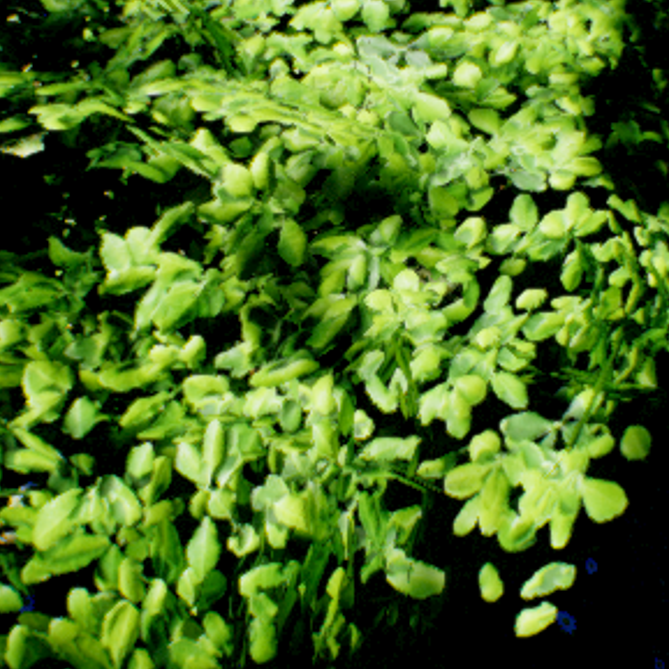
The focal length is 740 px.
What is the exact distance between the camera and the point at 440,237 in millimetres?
1384

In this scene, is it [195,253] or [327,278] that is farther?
[195,253]

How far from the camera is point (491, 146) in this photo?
4.88 feet

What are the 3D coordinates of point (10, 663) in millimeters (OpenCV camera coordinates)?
(-349, 349, 895)

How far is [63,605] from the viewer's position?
3053 mm

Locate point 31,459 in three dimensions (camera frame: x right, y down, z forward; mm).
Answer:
(-423, 166, 1114)

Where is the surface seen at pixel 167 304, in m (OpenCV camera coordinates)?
(-0.27, -0.06, 1.24)

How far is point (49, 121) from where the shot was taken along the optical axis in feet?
3.50

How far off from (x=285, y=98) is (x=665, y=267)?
32.8 inches

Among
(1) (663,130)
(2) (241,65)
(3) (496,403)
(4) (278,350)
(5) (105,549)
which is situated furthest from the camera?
(1) (663,130)

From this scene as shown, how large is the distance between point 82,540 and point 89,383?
344mm

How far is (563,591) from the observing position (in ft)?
11.1

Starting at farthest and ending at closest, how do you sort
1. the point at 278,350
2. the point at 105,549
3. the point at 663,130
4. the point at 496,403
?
the point at 663,130, the point at 496,403, the point at 278,350, the point at 105,549

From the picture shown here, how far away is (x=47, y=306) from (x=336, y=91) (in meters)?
0.69

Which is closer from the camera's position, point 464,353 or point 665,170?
point 464,353

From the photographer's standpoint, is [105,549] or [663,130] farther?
[663,130]

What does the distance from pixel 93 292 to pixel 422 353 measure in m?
0.82

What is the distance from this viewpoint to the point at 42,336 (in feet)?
4.01

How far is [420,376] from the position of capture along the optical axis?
124 cm

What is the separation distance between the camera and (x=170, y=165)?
3.96 ft

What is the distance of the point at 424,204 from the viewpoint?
1428mm

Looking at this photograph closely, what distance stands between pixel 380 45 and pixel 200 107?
1.45 feet

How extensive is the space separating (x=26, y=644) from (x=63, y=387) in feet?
1.33
